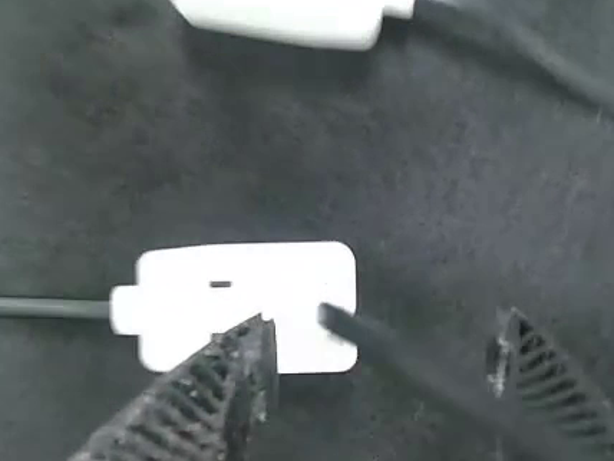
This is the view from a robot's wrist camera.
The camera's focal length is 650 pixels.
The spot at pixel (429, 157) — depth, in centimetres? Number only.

16.8

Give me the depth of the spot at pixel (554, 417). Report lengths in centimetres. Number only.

9.9

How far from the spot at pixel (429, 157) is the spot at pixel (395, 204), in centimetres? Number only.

1.5

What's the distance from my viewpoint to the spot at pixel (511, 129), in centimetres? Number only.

16.8

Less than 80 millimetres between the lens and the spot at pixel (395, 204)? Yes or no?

No

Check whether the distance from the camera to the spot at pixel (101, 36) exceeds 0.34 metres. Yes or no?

No

